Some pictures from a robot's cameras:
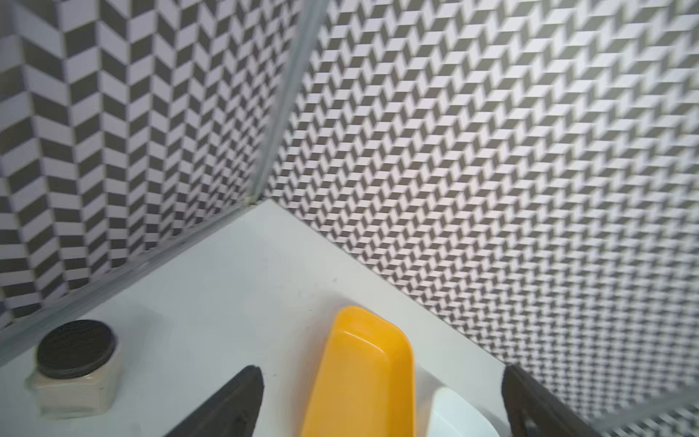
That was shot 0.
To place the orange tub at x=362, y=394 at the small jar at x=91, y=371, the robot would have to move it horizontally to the left in the image.
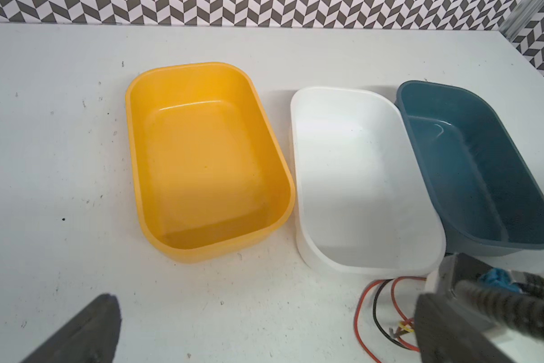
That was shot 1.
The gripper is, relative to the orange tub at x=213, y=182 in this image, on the right.
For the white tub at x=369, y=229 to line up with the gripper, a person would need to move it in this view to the left.
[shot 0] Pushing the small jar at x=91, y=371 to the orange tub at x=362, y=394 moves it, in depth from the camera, farther
